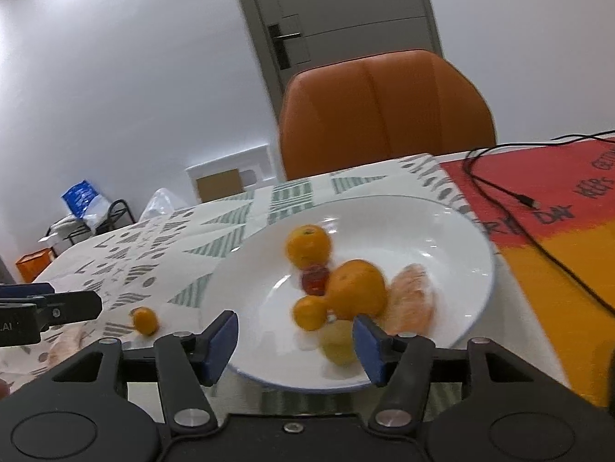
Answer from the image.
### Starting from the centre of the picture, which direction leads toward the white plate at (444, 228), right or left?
right

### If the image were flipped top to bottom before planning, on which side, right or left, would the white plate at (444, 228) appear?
right

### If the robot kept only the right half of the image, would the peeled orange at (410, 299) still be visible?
yes

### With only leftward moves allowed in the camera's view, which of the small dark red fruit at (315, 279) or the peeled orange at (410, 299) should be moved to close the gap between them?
the peeled orange

